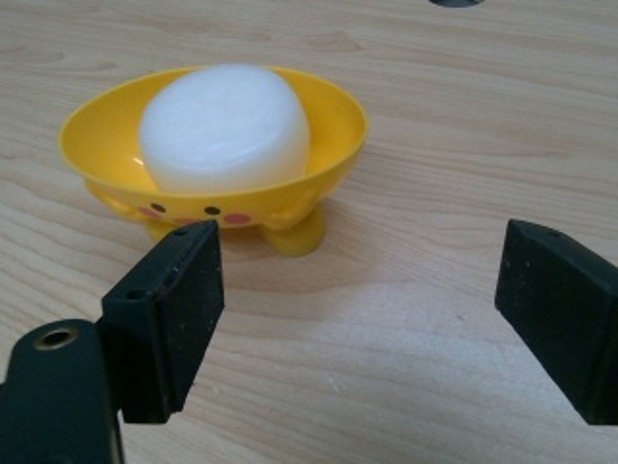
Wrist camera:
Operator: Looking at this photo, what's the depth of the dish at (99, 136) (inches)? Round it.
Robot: 7 in
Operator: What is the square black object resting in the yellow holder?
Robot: The object in the yellow holder is actually white and rounded, not square and black.
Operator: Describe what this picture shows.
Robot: A yellow dish with a cartoon face and little feet holds a smooth, rounded white object on a light wood-grain surface, with the gripper's black fingers in the foreground.
